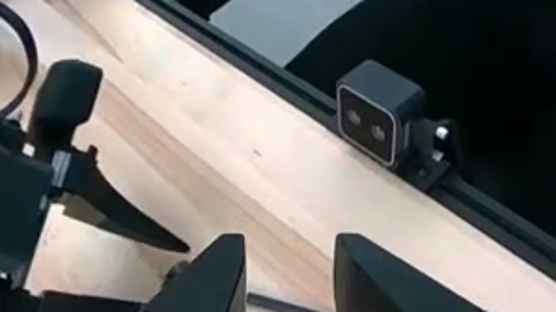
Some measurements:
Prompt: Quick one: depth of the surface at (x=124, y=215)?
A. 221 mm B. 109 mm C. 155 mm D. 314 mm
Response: D.

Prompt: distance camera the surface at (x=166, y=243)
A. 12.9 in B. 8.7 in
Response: A.

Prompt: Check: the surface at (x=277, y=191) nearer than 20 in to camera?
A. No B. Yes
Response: B.

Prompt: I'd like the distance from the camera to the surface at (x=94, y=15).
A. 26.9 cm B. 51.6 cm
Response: B.

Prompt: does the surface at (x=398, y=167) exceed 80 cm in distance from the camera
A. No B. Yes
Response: A.

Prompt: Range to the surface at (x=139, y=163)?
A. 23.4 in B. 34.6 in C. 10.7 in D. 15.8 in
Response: D.

